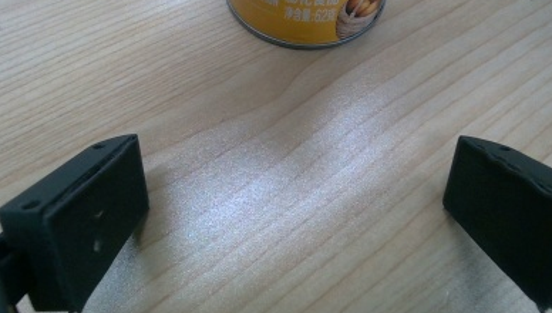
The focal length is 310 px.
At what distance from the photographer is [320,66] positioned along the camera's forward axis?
0.118 m

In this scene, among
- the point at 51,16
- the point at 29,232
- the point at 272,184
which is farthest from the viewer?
the point at 51,16

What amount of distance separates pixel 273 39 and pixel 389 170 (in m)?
0.065

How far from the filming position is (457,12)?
0.425 ft

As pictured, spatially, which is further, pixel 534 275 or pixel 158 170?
pixel 158 170

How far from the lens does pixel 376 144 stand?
0.106 m

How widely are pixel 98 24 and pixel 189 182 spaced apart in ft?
0.261

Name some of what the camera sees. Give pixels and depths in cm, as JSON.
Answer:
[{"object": "can", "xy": [305, 9], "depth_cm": 10.5}]

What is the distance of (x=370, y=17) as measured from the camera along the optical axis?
0.387 ft

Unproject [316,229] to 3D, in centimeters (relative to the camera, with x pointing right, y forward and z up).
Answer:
(1.2, 9.5, -2.2)

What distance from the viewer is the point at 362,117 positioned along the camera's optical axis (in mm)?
110

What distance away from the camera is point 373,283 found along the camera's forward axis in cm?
8.9

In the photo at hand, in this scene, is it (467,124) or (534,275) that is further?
(467,124)

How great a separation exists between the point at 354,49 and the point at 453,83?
0.039 metres

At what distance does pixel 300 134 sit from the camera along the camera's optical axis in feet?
0.351

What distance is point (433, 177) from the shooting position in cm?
10.2

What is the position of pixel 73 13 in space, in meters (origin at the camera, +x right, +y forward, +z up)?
(-0.084, 0.126, 0.059)
